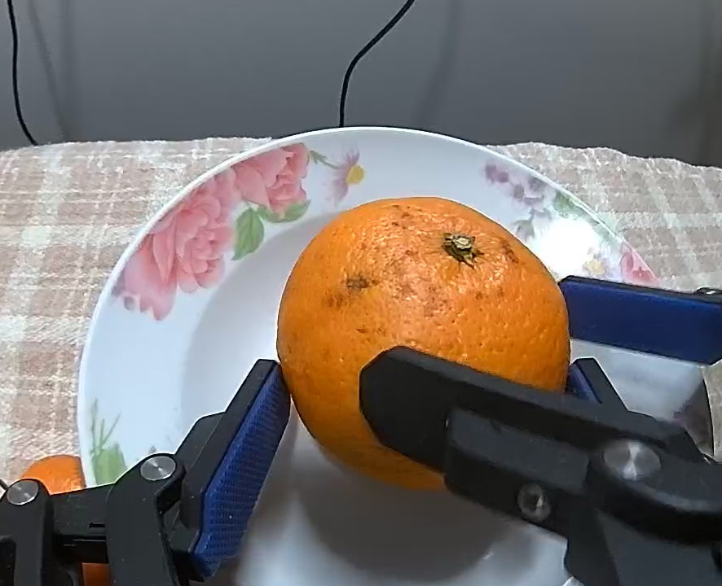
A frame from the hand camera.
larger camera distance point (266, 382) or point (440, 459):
Point (266, 382)
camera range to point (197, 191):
0.139 meters
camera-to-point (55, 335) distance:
0.142 meters
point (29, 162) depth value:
0.173 meters
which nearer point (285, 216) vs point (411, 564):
Point (411, 564)
